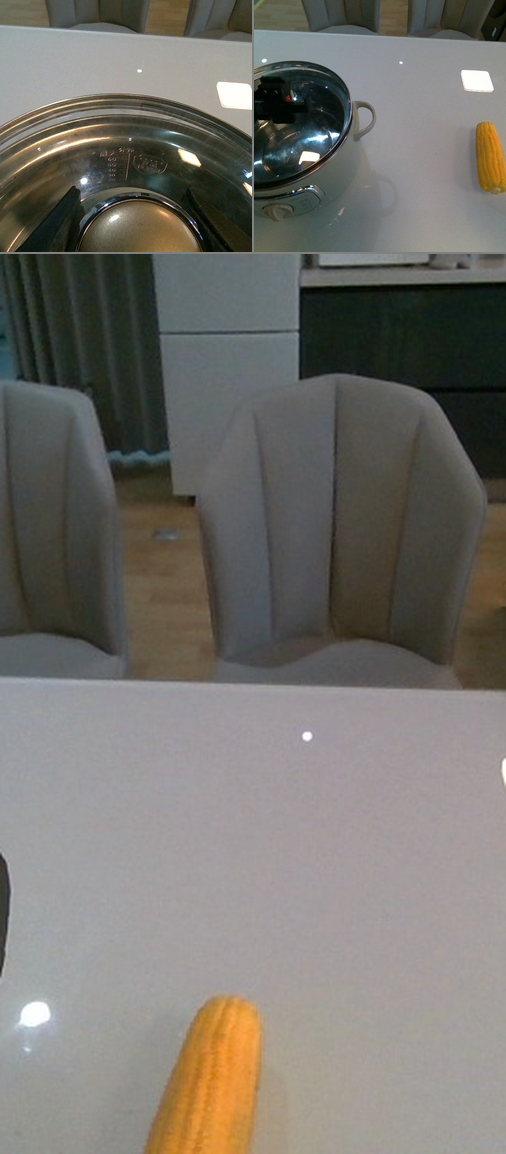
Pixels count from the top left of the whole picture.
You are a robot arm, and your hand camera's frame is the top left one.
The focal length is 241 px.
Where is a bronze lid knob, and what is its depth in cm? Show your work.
Location: (141, 248)
Opposite edges: (81, 244), (200, 244)
Apparent size = 200 - 81 = 119 px
Real size: about 3.9 cm
Depth = focal length * real size / apparent size = 241 * 3.9 / 119 = 7.9 cm
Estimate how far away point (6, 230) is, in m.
0.149
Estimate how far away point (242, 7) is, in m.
1.040
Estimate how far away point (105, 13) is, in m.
1.147
